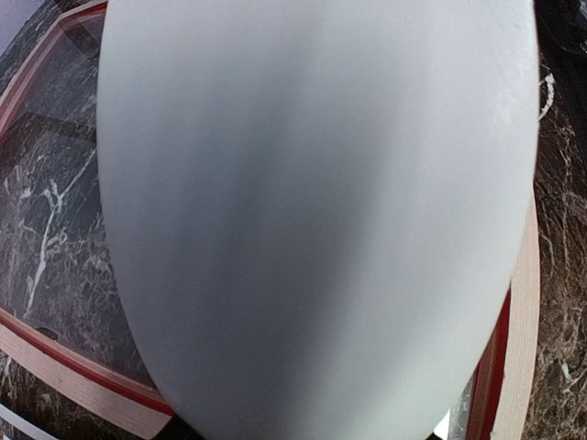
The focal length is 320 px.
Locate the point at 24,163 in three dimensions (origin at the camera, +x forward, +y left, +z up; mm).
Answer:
(197, 219, 48)

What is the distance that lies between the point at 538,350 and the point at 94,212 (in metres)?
0.248

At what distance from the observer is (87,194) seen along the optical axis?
17.0 cm

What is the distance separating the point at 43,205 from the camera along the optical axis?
176mm

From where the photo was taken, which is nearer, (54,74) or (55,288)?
(55,288)

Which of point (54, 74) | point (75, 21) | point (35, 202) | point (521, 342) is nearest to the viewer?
point (521, 342)

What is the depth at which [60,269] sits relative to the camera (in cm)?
15.6

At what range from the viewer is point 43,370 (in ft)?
0.380

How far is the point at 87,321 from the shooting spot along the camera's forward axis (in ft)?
0.466

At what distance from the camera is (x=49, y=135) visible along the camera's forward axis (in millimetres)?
201

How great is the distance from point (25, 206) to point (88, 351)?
12.9 cm

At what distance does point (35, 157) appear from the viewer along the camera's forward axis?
19.6 centimetres

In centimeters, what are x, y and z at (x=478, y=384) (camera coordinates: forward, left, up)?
(10.1, -7.9, -6.7)

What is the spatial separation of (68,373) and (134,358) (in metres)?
0.036

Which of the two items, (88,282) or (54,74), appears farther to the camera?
(54,74)

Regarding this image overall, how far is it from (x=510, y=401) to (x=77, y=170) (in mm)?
266

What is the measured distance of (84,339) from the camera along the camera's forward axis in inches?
5.46
